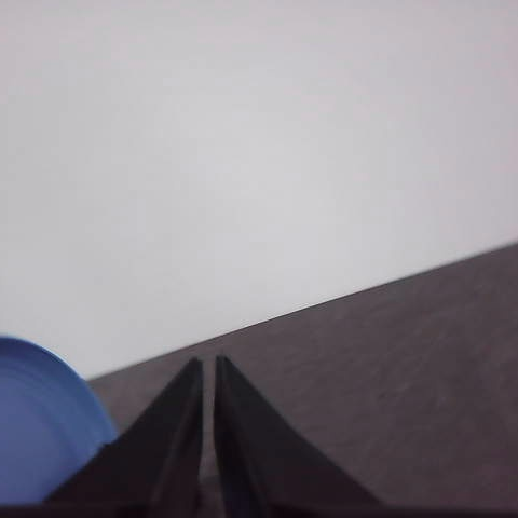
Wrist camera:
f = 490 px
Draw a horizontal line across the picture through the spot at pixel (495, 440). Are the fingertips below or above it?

Above

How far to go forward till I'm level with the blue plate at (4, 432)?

19.4 cm

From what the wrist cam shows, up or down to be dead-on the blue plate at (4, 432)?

Down

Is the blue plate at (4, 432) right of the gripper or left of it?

Left

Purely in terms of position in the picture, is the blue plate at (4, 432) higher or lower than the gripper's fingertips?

Lower

